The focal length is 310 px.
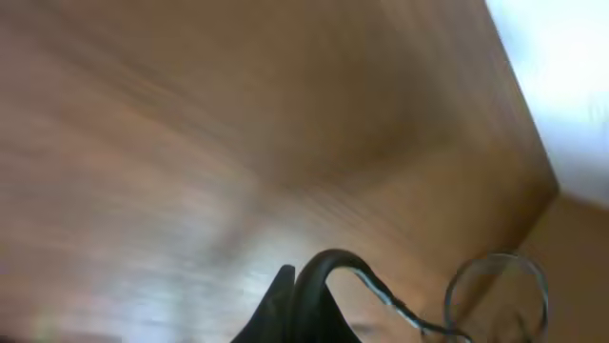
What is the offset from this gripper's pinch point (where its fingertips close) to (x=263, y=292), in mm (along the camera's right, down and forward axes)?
(-67, 160, 401)

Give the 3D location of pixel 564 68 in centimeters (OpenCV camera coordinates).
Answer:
(43.7, -17.6, 51.5)

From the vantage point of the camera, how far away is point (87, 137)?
0.301 meters

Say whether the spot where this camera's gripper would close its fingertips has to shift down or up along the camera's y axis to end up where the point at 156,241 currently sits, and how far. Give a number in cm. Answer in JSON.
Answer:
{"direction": "down", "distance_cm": 5.1}

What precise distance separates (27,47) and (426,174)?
22.96 inches

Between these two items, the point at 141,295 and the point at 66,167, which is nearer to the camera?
the point at 66,167

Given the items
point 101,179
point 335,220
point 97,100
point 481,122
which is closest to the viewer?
point 97,100

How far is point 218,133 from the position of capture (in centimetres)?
36.4

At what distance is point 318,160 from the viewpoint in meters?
0.450

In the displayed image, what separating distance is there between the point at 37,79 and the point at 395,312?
77.6 cm

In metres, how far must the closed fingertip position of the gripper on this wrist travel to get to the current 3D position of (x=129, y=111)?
0.294

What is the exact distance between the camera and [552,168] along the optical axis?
2.838 feet

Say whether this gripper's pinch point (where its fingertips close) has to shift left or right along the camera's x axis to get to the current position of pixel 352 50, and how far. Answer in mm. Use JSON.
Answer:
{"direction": "right", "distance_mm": 63}

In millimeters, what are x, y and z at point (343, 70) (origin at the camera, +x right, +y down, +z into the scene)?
(50, -137, 414)

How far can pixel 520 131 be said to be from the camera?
2.298 ft

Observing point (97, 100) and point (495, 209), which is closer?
point (97, 100)

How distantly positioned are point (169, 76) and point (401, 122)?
1.146 feet

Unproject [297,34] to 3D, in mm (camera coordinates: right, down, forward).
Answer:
(-10, -163, 364)

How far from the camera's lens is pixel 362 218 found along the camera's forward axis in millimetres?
545

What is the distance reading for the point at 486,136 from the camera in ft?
2.105

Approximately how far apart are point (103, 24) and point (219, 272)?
0.327m

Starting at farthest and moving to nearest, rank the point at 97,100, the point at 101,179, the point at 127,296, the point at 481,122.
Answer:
1. the point at 481,122
2. the point at 127,296
3. the point at 101,179
4. the point at 97,100

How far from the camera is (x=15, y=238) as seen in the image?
304 millimetres

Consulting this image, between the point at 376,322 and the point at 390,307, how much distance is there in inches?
1.89

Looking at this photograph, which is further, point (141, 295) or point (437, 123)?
point (437, 123)

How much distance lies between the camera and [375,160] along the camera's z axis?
0.508m
